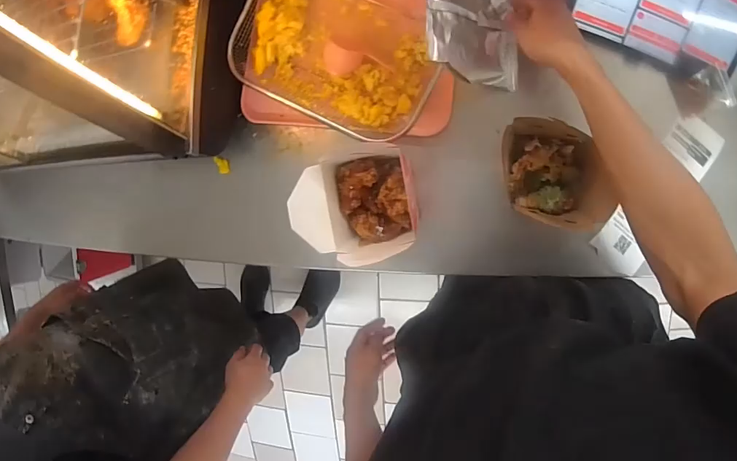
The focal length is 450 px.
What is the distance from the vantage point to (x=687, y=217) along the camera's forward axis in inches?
11.10

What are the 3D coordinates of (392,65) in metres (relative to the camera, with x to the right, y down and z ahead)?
(0.026, -0.214, 0.557)

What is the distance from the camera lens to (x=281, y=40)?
1.906 feet

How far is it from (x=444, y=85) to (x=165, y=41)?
1.247 feet

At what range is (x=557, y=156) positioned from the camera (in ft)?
1.691

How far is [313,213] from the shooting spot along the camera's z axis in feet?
1.661

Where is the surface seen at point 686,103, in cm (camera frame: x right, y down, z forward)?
(41.5, -17.0, 46.7)

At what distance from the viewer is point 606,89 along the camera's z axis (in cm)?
34.5

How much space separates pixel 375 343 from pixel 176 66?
480 mm

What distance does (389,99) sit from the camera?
0.563 meters

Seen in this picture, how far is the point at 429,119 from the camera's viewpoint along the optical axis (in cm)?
55.6

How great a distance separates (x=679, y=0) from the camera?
0.400 m

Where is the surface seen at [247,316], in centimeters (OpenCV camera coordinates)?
(-26.9, 18.6, 94.6)

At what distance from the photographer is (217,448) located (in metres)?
0.687
